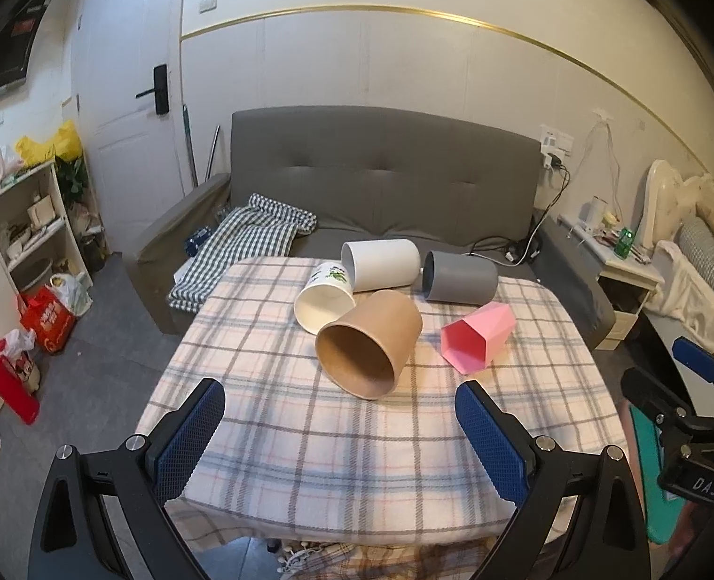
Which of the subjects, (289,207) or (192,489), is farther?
(289,207)

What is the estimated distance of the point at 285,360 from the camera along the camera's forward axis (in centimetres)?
30.7

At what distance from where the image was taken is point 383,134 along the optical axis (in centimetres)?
85.9

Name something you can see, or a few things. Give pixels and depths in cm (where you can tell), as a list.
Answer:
- brown paper cup (369, 343)
- white printed paper cup (325, 299): 32.2 cm
- plaid-covered table (303, 449): 22.7 cm
- grey cup (460, 278): 37.3 cm
- pink faceted cup (479, 339)
- plain white cup (380, 264): 38.5 cm

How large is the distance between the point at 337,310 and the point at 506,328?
7.90 inches

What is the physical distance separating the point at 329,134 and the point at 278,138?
183 mm

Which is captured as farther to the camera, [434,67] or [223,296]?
[434,67]

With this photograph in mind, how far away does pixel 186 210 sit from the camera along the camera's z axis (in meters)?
0.806

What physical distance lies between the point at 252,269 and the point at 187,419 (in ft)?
1.304

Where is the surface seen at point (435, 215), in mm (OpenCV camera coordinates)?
(273, -258, 962)

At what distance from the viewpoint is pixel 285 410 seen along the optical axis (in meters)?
0.258

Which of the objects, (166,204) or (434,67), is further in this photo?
(166,204)

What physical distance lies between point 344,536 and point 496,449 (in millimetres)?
182

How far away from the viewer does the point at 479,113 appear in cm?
84.5

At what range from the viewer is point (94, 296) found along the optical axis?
3.607 feet

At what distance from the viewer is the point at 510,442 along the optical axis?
0.220 feet

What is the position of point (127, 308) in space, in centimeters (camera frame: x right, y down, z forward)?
(-109.1, 7.8, 105.8)

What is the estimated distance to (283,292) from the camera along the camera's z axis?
40.3 cm
